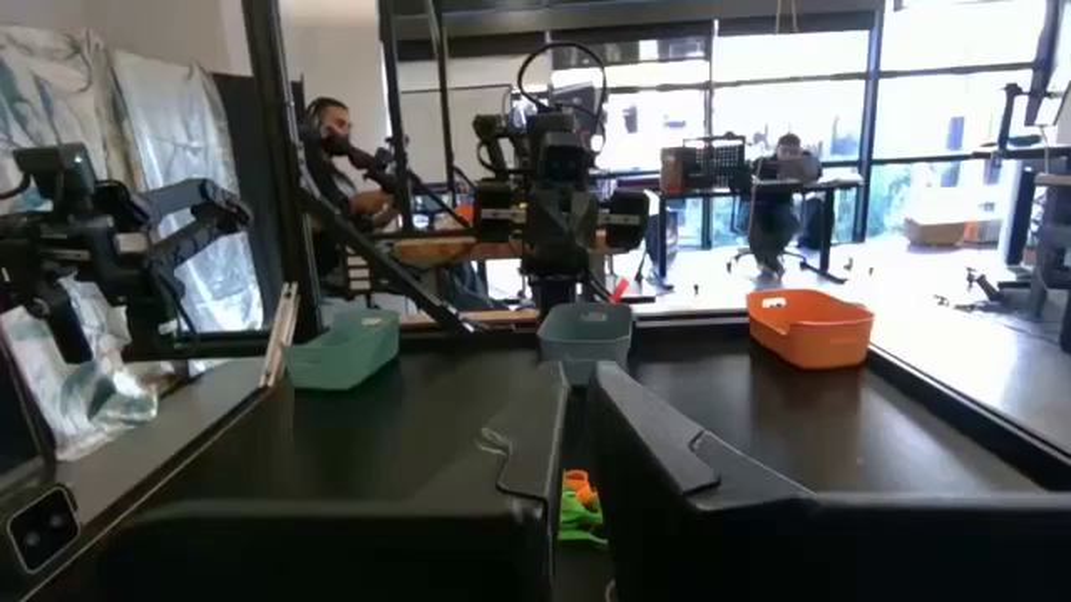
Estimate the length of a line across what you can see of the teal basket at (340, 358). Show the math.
Physical span ~ 14.9 cm
Edge pixels: (293, 382), (396, 320)
Span in pixels = sqrt((396 - 293)**2 + (382 - 320)**2) = 120 px
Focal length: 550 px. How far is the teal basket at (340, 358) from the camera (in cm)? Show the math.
Distance = focal length * physical span / span in pixels = 550 * 14.9 / 120 = 68.3 cm
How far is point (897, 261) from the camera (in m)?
3.78
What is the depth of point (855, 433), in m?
0.48
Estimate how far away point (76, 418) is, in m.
2.43
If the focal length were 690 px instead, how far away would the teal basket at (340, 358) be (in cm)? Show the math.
Distance = focal length * physical span / span in pixels = 690 * 14.9 / 120 = 85.7 cm
